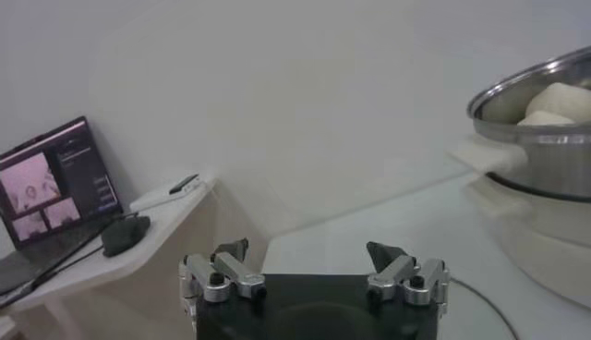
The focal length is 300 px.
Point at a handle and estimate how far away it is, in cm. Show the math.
Pixel: (487, 155)
Edge pixels: (456, 148), (522, 165)
Apparent size = sqrt((522 - 456)^2 + (165 - 148)^2) = 68 px
Physical size: about 7.1 cm
Depth = focal length * physical size / apparent size = 300 * 7.1 / 68 = 31.3 cm
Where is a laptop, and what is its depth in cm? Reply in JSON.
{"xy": [60, 204], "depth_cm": 76.8}
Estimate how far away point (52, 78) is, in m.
0.72
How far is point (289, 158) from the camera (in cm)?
70.5
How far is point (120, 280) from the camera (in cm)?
88.3
